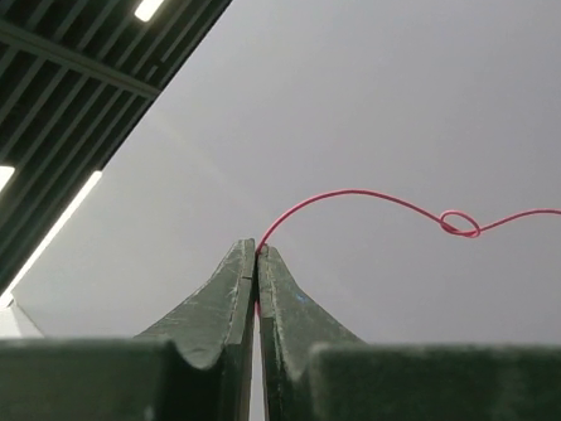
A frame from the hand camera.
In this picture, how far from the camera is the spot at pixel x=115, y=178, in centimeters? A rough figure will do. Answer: Roughly 75 cm
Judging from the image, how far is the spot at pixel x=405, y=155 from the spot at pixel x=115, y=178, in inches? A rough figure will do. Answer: Roughly 17 in
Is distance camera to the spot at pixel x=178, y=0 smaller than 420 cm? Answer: Yes
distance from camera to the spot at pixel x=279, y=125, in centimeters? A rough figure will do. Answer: Roughly 69 cm
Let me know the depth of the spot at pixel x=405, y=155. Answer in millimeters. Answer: Roughly 655 mm
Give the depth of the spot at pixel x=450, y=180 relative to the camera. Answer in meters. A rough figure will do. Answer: Roughly 0.64 m
